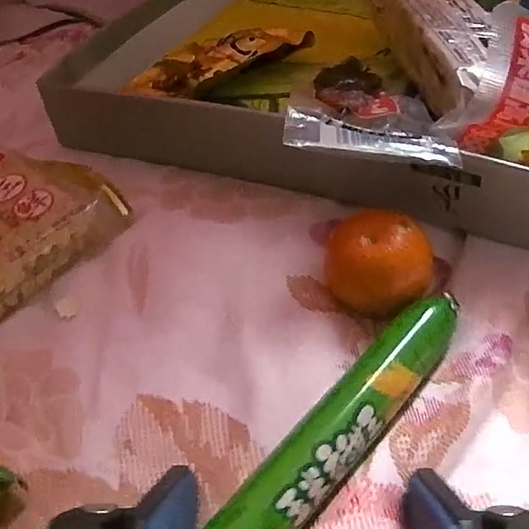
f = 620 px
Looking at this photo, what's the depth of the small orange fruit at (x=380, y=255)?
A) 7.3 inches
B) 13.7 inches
A) 7.3 inches
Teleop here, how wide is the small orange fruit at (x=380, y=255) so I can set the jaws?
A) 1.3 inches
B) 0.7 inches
A) 1.3 inches
